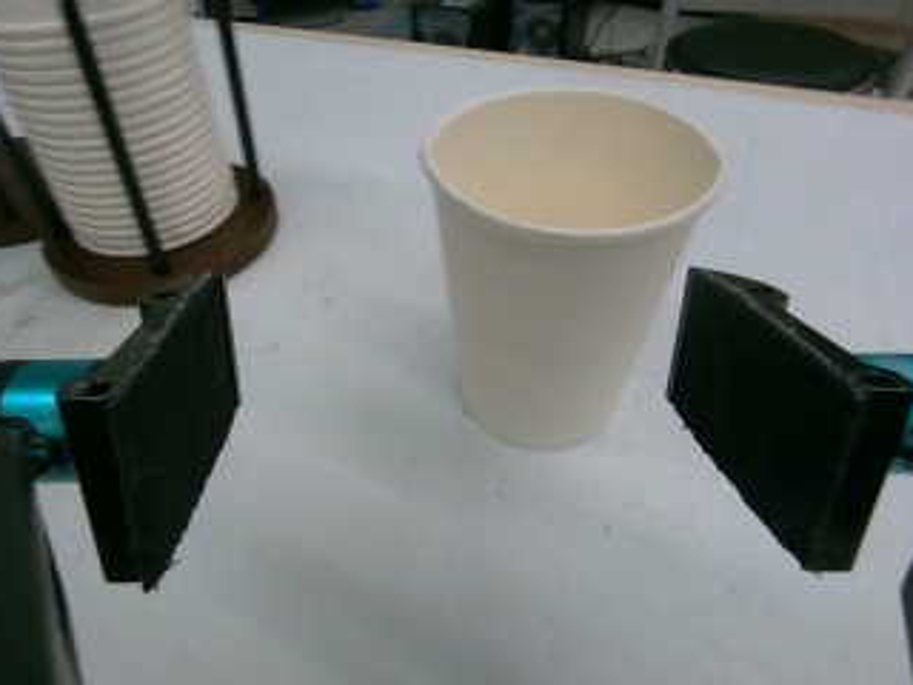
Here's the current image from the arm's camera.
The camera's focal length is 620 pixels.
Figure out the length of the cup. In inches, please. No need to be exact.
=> 4 in
